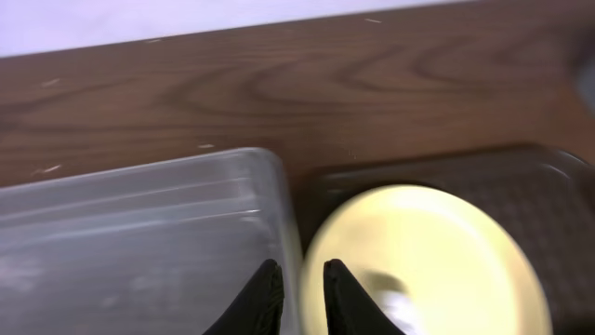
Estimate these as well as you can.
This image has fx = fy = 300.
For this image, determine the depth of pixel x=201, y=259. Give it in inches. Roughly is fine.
Roughly 10 inches.
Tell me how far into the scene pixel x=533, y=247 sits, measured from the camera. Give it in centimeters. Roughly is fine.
Around 27 centimeters.
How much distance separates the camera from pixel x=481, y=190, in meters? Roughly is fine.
Depth: 0.29 meters.
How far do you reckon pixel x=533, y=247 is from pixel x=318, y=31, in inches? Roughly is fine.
They're about 13 inches apart.
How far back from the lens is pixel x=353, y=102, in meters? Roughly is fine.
0.34 meters from the camera.
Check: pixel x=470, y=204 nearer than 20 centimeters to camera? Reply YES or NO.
NO
